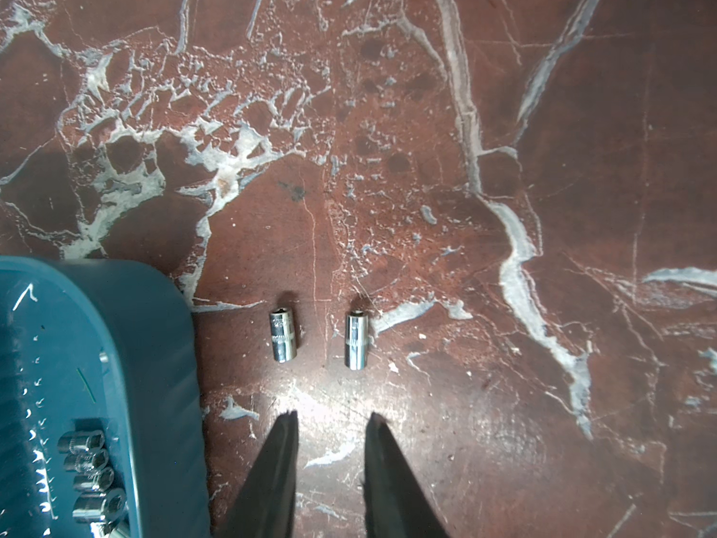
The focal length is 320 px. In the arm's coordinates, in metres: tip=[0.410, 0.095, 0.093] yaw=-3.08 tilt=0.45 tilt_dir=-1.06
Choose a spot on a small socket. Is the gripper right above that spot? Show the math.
Small socket: at (282, 317)
Going straight down, the gripper lands at: (358, 345)
Offset right in the picture ≈ -0.040 m
Offset up in the picture ≈ 0.011 m
Picture right, in the arm's axes = (cos(yaw), sin(yaw)) = (cos(-3.08), sin(-3.08)) = (-0.998, -0.062)
Picture up, in the arm's axes = (-sin(yaw), cos(yaw)) = (0.062, -0.998)
Move = offset right * picture right + offset up * picture up = -0.040 * (-0.998, -0.062) + 0.011 * (0.062, -0.998) = (0.041, -0.008) m
Target = tip + move = (0.410, 0.095) + (0.041, -0.008) = (0.451, 0.087) m
Length of the move = sqrt(0.041^2 + (-0.008)^2) = 0.042 m
Lined up (within 0.02 m)? 0.042 >= 0.02, so no
